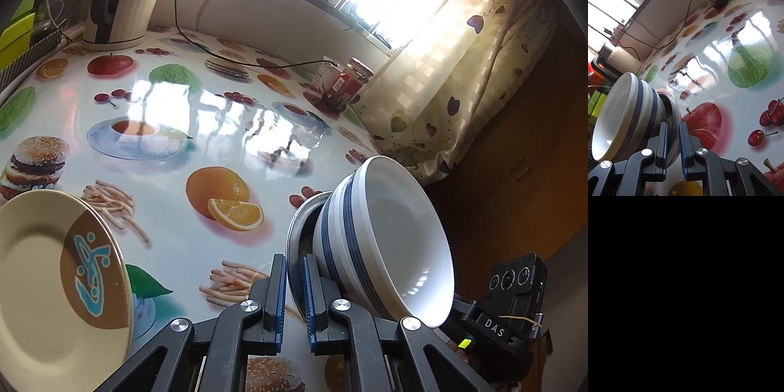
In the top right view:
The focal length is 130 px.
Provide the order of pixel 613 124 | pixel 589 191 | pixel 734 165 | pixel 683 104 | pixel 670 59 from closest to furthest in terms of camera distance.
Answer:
pixel 589 191
pixel 734 165
pixel 613 124
pixel 683 104
pixel 670 59

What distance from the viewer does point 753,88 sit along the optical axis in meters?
0.16

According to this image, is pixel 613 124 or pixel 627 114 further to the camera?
pixel 613 124

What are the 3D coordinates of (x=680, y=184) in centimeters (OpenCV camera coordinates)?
(-0.4, 11.9, 15.5)

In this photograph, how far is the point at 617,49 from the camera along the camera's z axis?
0.55m

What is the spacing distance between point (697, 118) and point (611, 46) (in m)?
0.57

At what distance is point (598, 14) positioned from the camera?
22.01 inches

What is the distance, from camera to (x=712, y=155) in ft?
0.25

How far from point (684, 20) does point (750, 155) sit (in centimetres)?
65.5

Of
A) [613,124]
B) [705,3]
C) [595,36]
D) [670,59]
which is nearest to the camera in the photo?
[613,124]

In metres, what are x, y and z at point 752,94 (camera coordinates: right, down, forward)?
(0.085, -0.004, 0.155)

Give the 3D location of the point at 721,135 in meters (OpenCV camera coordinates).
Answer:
(0.046, 0.047, 0.158)

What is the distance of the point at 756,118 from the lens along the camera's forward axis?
0.14m

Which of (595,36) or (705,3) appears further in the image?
(595,36)

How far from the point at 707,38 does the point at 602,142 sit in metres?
0.32

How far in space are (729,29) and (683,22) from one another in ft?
1.28

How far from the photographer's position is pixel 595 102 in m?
0.62

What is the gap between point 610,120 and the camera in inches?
6.47

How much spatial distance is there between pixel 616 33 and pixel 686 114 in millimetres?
727

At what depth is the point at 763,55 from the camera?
0.545 feet

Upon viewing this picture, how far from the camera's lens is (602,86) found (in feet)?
2.28

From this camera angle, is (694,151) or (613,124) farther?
(613,124)

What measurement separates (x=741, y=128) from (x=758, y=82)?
0.07 m
